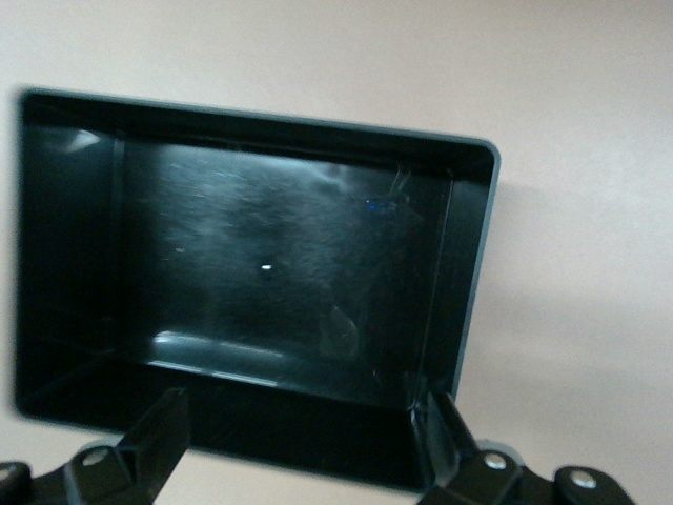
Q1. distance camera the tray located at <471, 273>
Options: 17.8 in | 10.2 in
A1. 10.2 in

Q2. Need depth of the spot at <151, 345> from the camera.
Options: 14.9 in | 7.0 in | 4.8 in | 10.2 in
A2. 14.9 in

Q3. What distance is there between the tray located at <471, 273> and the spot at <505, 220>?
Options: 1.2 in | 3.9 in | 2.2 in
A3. 3.9 in

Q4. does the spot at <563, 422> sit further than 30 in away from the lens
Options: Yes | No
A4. No

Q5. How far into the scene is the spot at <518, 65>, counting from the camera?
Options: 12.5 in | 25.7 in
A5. 12.5 in

